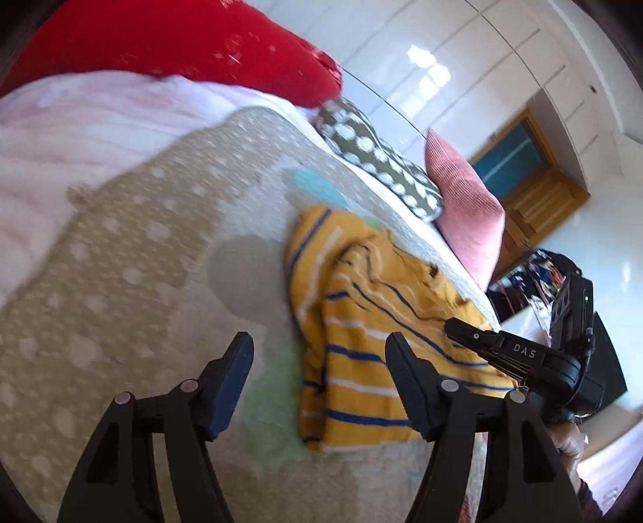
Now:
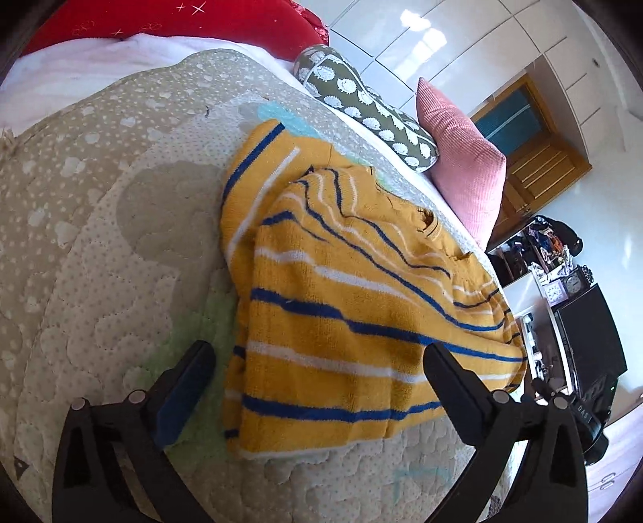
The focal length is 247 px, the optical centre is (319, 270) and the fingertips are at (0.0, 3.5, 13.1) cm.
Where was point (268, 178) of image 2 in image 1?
[319, 254]
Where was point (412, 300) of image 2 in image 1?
[422, 347]
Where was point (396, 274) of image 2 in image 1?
[411, 328]
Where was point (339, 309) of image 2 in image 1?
[380, 356]
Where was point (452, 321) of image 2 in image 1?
[451, 360]
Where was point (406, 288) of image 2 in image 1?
[418, 338]
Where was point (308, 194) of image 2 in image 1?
[352, 270]
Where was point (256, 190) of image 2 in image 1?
[313, 265]
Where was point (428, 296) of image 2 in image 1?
[433, 343]
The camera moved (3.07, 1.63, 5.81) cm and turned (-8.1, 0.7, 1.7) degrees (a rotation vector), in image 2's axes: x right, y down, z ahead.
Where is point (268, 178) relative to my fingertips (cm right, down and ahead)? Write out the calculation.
In image 1: (319, 254)
Lens distortion: too large to triangulate
Depth ≈ 14.5 cm
Right of the camera ≈ -3.2 cm
Down from the camera ≈ -5.8 cm
From the fingertips = (right, down, depth) − fingertips = (-3.2, -5.8, 14.5) − (0.0, 3.5, 13.1) = (-3.2, -9.3, 1.4) cm
Between the fingers? no
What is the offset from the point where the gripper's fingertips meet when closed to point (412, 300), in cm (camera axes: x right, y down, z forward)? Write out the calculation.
In image 1: (422, 347)
Lens distortion: too large to triangulate
Depth ≈ 13.8 cm
Right of the camera ≈ 5.5 cm
Down from the camera ≈ 1.8 cm
From the fingertips = (right, down, depth) − fingertips = (5.5, 1.8, 13.8) − (0.0, 3.5, 13.1) = (5.5, -1.7, 0.7) cm
Between the fingers? no
